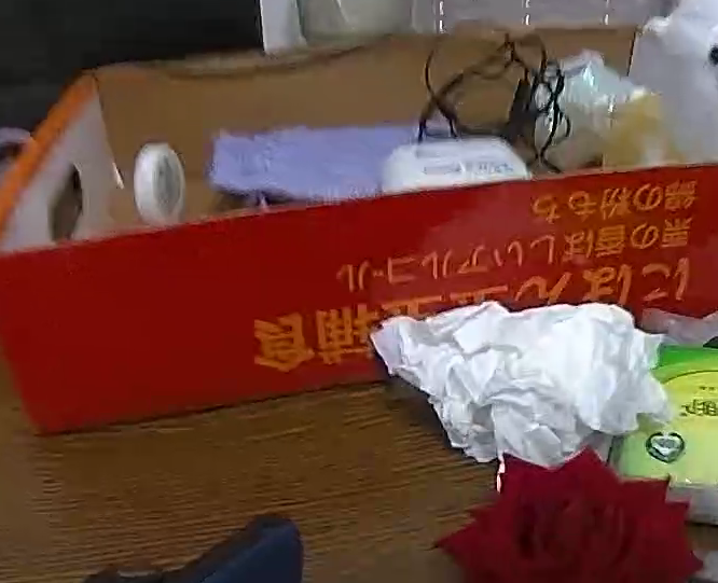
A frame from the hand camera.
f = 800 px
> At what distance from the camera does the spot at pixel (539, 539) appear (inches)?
The spot at pixel (539, 539) appears at a camera distance of 6.8 inches.
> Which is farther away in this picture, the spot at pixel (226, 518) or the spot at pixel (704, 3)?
Seen from the camera, of the spot at pixel (226, 518) and the spot at pixel (704, 3) the further one is the spot at pixel (704, 3).
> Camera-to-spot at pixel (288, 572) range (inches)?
In this image, the depth of the spot at pixel (288, 572) is roughly 5.3 inches.
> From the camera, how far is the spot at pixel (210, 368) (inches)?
Looking through the camera, the spot at pixel (210, 368) is about 10.3 inches away.
